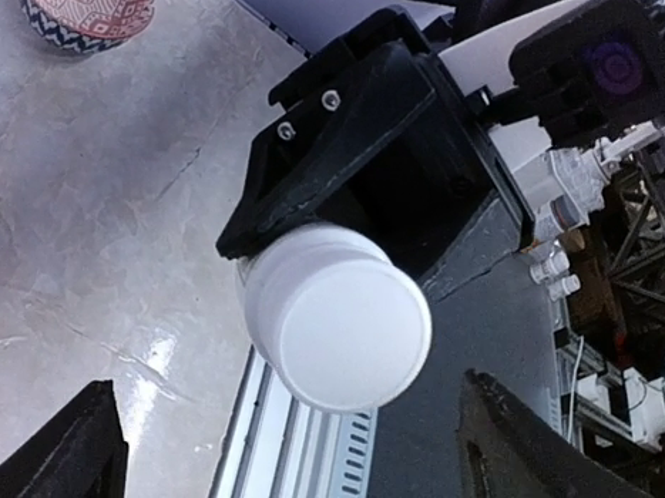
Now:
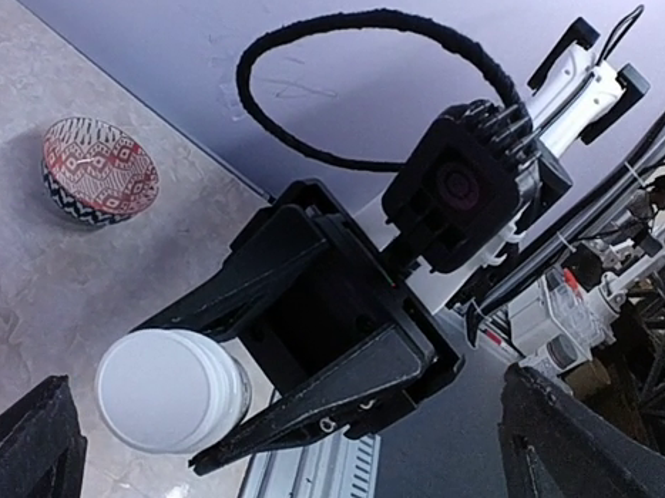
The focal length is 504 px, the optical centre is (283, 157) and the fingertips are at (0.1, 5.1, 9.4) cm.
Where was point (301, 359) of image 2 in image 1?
[375, 222]
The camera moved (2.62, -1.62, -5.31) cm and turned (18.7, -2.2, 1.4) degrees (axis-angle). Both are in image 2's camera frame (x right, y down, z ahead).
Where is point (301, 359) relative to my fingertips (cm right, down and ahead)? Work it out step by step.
Match in image 1: (375, 222)
Lens distortion: small
Corrected for the turn = (375, 222) rotated by (-18.7, 2.2, -1.4) degrees = (410, 402)
Parallax in x = 410 - 301 = 109 px
Pixels from centre = 410 - 283 = 127 px
Depth = (focal length * move right - pixels from centre * move ahead) / parallax = (504 * 2.62 - 127 * (-5.31)) / 109 = (1320.48 - (-674.37)) / 109 = 1994.85 / 109 = 18.3 cm
Right of the camera ~ 0.7 cm
Down from the camera ~ 7.8 cm
From the fingertips = (right, down, depth) - fingertips = (0.7, 7.8, 18.3) - (0.1, 5.1, 9.4) = (0.6, 2.7, 8.9) cm
Between the fingers? no
